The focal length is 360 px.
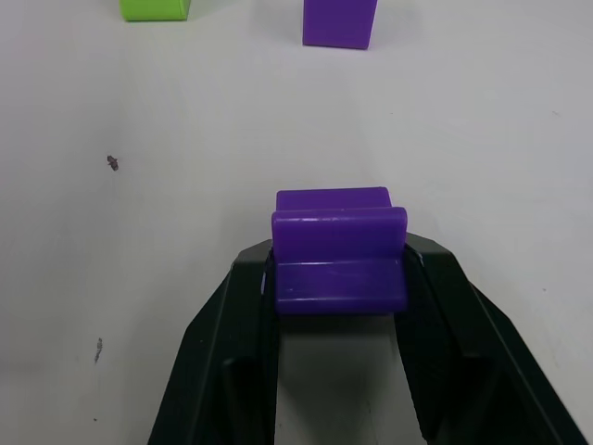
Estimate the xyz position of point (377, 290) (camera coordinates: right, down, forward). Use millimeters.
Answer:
(17, 15, 78)

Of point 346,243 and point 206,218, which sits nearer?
point 346,243

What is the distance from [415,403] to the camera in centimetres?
7.2

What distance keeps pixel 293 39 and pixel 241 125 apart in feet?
0.195

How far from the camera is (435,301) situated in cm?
6.5

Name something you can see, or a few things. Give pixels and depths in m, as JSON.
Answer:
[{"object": "purple block", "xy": [339, 249], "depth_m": 0.080}]

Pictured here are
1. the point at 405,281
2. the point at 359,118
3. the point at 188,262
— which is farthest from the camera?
the point at 359,118

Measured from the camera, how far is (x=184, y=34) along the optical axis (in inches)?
6.67

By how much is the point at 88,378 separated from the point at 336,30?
0.152 meters

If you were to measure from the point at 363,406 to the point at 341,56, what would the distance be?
0.136 meters

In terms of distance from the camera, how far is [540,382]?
0.057 meters

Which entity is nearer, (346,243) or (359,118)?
(346,243)

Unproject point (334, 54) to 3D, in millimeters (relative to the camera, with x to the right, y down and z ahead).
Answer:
(16, -72, 158)

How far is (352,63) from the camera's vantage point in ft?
0.507

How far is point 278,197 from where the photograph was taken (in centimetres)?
9.4

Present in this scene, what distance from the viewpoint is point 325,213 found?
0.257 feet

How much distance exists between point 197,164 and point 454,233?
0.086m

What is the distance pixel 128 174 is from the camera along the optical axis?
122mm
